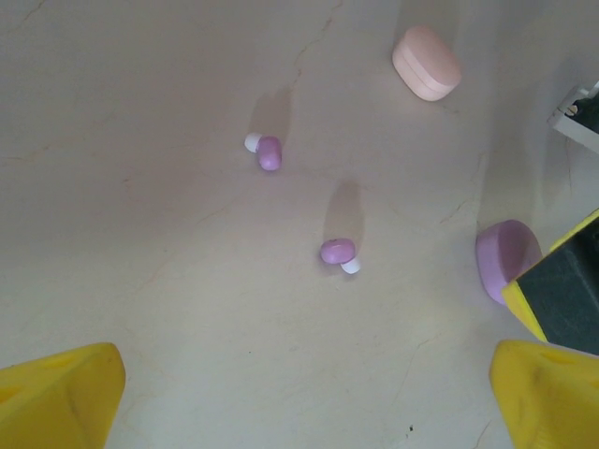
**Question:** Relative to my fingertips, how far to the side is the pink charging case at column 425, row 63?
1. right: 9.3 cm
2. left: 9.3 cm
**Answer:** 1. right: 9.3 cm

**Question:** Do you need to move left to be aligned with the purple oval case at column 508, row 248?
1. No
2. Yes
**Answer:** 1. No

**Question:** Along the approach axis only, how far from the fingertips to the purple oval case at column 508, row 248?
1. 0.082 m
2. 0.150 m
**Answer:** 2. 0.150 m

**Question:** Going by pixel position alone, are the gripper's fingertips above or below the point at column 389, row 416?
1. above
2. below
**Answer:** 1. above

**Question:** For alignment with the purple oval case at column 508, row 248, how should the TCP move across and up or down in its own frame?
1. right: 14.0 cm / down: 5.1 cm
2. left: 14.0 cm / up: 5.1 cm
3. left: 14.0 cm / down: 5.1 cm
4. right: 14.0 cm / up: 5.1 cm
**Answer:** 1. right: 14.0 cm / down: 5.1 cm

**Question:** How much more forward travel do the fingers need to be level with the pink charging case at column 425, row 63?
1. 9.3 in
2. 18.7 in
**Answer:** 1. 9.3 in

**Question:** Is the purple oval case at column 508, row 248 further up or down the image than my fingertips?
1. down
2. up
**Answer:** 2. up

